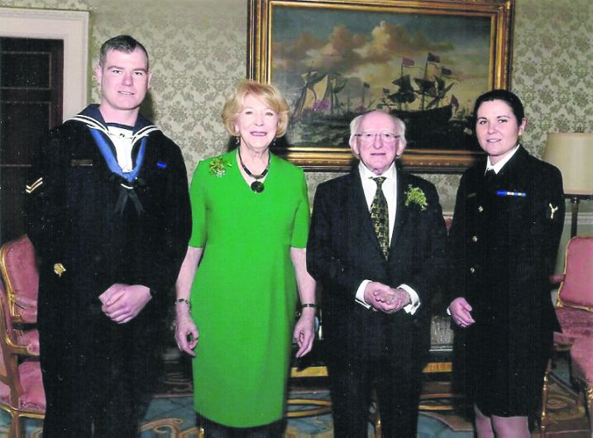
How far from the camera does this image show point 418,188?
2488mm

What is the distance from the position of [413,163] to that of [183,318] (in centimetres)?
318

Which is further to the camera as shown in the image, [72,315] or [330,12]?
[330,12]

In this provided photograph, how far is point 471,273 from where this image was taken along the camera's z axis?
8.45 ft

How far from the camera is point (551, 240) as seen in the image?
247cm

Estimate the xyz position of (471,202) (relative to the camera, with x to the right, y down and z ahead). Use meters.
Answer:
(0.70, -0.07, 2.60)

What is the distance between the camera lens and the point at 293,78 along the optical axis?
500 centimetres

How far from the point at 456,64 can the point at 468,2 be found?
51 centimetres

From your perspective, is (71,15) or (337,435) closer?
(337,435)

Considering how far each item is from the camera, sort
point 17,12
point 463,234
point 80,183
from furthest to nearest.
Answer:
point 17,12
point 463,234
point 80,183

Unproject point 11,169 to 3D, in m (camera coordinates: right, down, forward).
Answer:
(-2.14, -0.37, 4.90)

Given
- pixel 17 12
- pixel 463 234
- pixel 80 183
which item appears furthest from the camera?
pixel 17 12

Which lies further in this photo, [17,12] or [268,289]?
[17,12]

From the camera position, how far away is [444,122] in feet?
17.3

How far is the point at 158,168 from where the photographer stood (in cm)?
230

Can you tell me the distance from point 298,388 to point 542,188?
239 cm

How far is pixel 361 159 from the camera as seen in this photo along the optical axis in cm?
252

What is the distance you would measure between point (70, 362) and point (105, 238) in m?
0.44

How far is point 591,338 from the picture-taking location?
3518 millimetres

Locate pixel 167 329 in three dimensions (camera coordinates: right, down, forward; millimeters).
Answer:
(-943, 807, 4770)

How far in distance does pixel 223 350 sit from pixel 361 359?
520 millimetres

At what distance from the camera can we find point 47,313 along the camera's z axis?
2.21 meters

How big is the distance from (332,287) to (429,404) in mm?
1853
